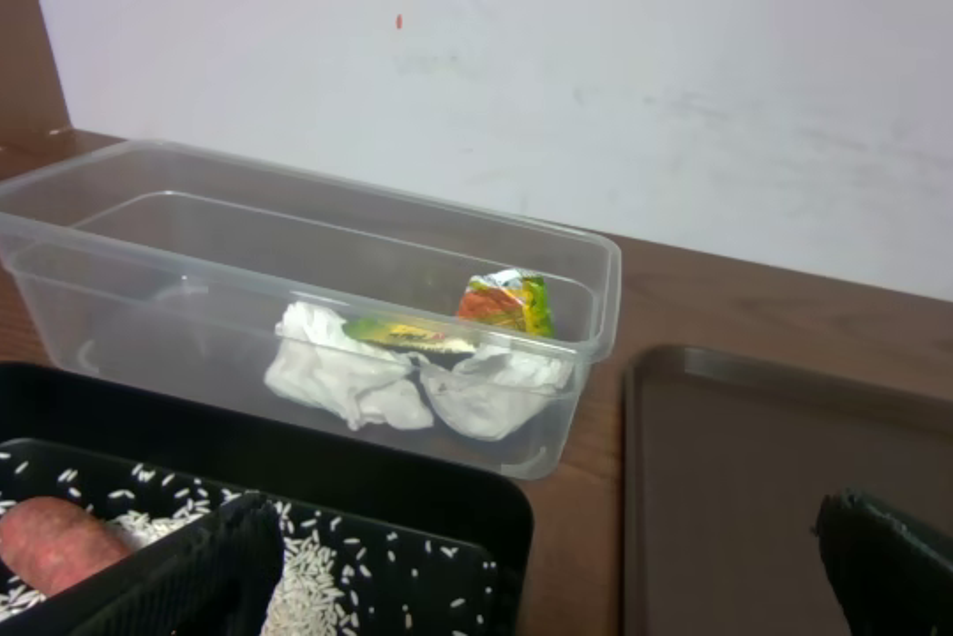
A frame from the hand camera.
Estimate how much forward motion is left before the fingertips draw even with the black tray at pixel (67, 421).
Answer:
Roughly 15 cm.
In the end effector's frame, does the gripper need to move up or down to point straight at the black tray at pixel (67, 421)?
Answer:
To aim directly at the black tray at pixel (67, 421), the end effector must shift, in its own frame, down.
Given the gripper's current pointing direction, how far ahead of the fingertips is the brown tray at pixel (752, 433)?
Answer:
It's 24 cm.
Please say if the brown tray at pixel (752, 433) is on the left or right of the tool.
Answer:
Pretty sure it's right.
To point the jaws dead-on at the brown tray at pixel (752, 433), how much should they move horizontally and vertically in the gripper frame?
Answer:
Move the gripper 14 cm to the right and 16 cm down.
